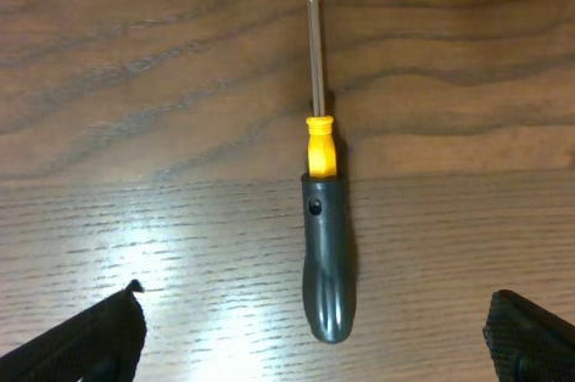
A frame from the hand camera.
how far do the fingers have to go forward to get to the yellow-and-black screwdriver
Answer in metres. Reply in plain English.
Projected onto the approach axis, the distance from the fingertips to the yellow-and-black screwdriver comes to 0.060 meters.
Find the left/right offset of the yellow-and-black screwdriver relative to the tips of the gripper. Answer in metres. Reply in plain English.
The left-right offset of the yellow-and-black screwdriver with respect to the end effector is 0.006 meters right.
